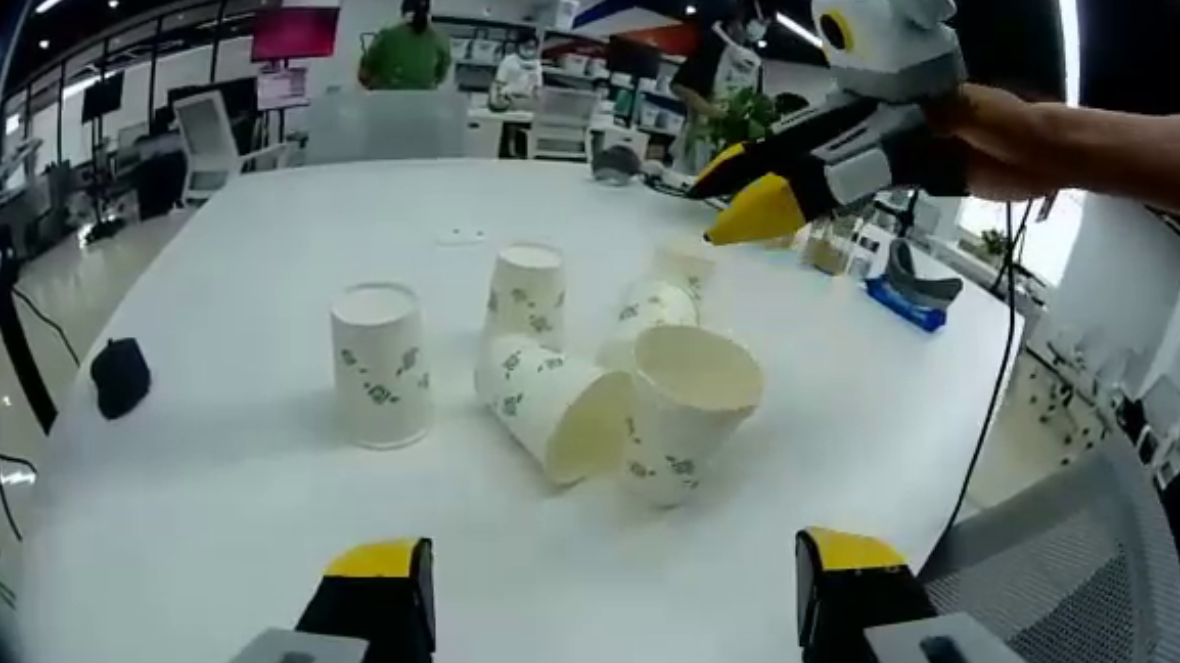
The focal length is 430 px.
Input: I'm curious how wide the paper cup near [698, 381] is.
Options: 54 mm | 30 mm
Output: 54 mm
